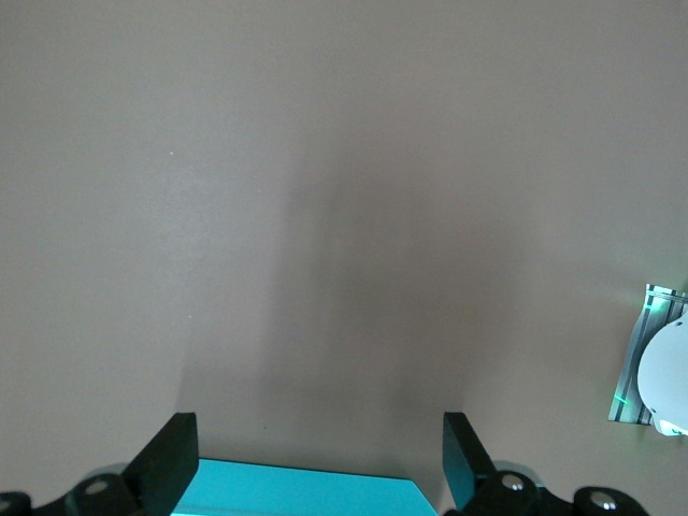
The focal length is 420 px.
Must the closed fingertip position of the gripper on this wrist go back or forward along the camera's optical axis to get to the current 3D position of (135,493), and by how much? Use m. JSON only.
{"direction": "back", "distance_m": 0.053}

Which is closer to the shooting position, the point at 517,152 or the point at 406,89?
the point at 406,89

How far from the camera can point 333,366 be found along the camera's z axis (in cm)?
48.0

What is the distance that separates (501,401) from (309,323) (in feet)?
0.892

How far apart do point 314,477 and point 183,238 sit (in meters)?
0.305

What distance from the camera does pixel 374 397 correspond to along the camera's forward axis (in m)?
0.495

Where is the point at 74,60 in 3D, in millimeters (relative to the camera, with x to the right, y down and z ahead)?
(-259, -192, 393)

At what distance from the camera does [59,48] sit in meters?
0.389

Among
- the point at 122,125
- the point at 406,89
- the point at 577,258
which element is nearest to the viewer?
the point at 122,125

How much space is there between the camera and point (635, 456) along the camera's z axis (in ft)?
1.928

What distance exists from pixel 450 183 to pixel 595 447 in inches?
16.65

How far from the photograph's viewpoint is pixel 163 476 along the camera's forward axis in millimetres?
123

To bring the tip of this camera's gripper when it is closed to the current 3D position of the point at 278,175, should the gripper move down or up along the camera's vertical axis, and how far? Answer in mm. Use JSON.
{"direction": "up", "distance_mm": 155}

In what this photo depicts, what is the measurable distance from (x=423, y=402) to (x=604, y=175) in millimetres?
366

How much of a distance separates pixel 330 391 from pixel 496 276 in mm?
243

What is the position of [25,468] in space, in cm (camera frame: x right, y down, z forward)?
(-33.1, 21.1, 42.5)

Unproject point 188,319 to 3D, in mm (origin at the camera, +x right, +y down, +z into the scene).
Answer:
(-169, 61, 441)

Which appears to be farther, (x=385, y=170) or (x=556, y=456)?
(x=556, y=456)

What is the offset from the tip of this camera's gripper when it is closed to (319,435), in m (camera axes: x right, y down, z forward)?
(-0.022, 0.141, 0.322)

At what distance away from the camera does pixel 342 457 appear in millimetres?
496

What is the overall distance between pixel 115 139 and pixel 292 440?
1.227ft

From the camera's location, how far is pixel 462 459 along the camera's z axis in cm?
12.1

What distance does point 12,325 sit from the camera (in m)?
0.408

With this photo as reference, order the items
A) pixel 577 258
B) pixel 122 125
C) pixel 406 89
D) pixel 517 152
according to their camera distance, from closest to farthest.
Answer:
pixel 122 125 < pixel 406 89 < pixel 517 152 < pixel 577 258

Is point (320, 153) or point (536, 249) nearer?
point (320, 153)

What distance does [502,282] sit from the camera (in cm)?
51.2

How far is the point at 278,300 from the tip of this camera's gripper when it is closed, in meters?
0.302
